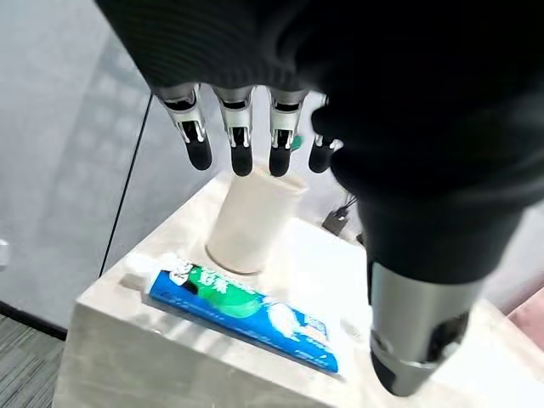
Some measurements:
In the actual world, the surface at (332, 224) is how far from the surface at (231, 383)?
45.9 cm.

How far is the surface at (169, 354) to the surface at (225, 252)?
13.4 cm.

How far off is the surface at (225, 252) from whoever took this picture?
33.2 cm.

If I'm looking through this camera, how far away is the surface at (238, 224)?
32.4 cm.

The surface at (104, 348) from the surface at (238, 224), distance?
17.3 cm.

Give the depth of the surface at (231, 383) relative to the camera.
23.0 cm.

